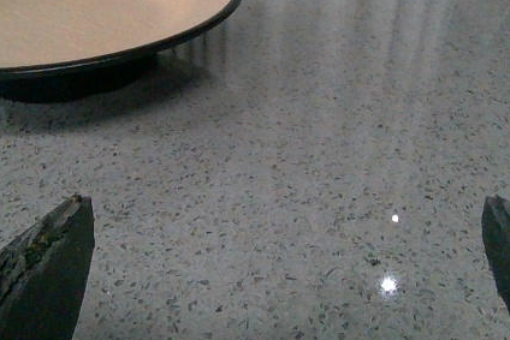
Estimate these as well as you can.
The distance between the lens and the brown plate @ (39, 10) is 33.3 cm.
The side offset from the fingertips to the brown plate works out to 14.8 cm left.
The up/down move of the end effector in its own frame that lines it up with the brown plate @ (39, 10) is 4.1 cm down.
